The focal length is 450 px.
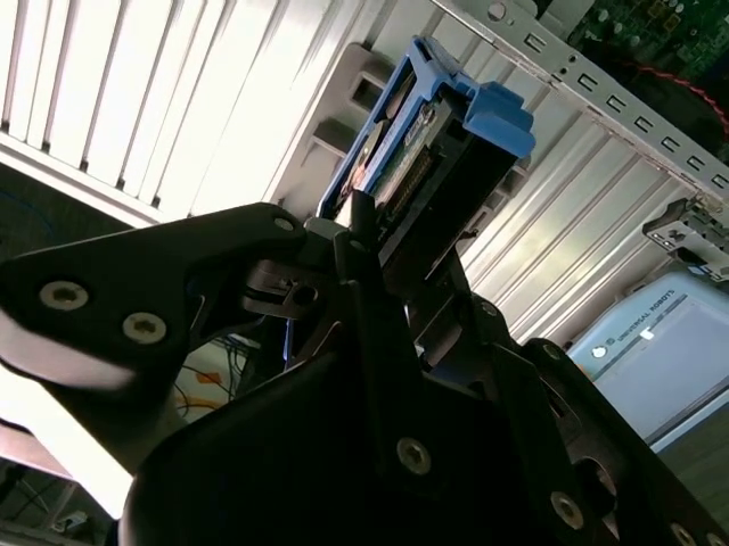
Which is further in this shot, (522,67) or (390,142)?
(522,67)

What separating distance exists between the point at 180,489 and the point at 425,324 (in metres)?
0.09

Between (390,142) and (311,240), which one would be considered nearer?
(311,240)

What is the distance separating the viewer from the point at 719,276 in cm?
36.3

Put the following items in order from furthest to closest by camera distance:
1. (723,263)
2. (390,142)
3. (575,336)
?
(575,336) > (723,263) > (390,142)

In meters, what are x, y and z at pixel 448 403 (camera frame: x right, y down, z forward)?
(0.016, 0.026, 0.086)

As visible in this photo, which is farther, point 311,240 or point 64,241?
point 64,241

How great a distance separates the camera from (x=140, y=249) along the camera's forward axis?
0.08 meters

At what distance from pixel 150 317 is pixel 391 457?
0.141 ft

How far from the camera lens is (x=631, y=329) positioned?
1.666 feet

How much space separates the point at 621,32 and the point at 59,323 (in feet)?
1.46

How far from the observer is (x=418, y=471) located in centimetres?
6.5

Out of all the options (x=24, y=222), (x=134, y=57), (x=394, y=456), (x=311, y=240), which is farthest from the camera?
(x=24, y=222)

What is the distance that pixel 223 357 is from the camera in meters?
1.53

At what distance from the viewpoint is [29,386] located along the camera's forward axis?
66mm

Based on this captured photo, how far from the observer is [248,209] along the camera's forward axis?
0.353 ft

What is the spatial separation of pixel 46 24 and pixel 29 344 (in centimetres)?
47.2

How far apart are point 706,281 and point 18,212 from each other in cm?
177.0

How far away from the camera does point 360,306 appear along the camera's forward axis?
91mm

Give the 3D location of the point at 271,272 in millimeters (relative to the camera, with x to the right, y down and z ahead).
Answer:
(-21, 0, 105)

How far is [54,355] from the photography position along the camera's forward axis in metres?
0.06

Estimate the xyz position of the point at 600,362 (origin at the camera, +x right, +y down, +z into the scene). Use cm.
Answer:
(28.3, 11.0, 53.4)

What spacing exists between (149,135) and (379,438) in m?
0.47
